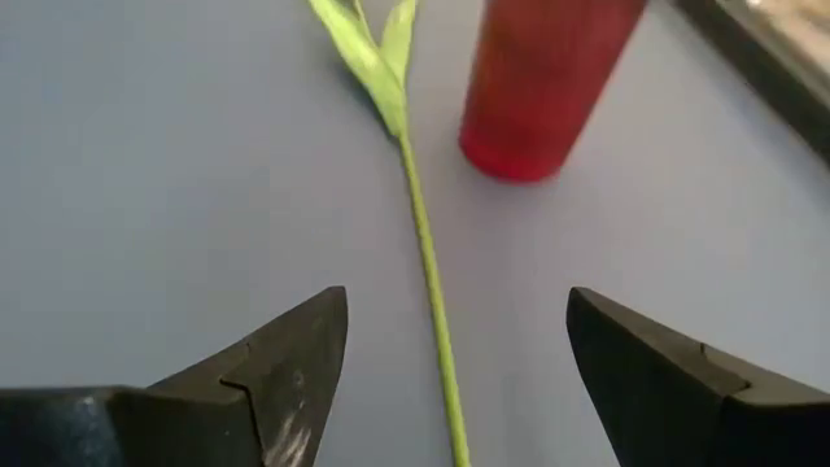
What direction, left or right, puts the gripper in line with the leaf located at (396,40)?
a: right
b: left
-> b: left
How much more must the gripper move forward for its fingers to be level with the leaf located at (396,40)?
a: 7 cm
b: 14 cm
-> b: 14 cm
